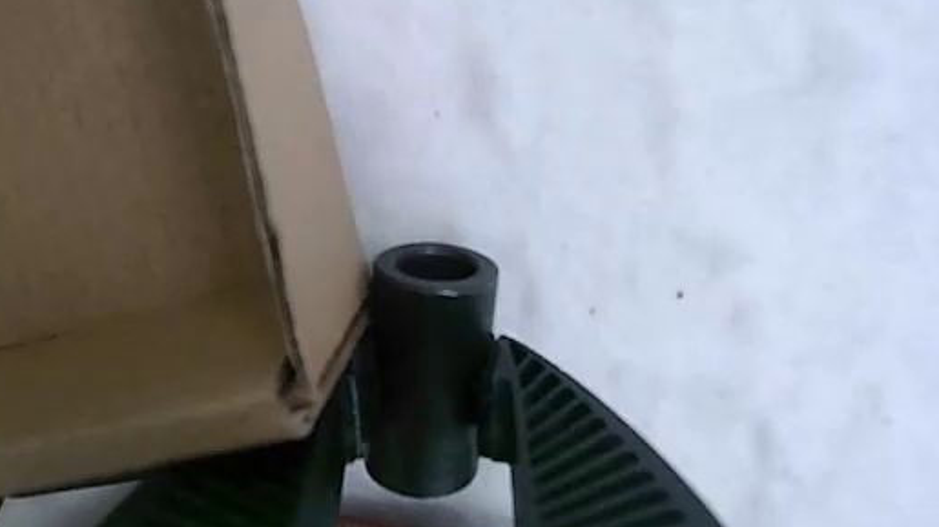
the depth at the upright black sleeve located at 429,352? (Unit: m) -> 0.113 metres
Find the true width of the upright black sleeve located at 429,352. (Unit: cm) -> 1.9 centimetres
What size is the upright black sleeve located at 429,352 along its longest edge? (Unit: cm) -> 3.8 centimetres
